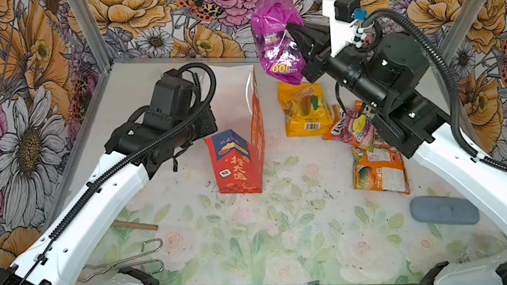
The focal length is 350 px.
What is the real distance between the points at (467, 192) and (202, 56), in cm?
96.7
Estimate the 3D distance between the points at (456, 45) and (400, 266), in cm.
76.4
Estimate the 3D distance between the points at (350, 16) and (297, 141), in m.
0.580
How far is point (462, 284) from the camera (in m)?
0.585
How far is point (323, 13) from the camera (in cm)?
52.4
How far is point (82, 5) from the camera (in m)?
1.071
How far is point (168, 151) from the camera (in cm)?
55.4
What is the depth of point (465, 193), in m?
0.478
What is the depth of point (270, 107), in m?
1.112
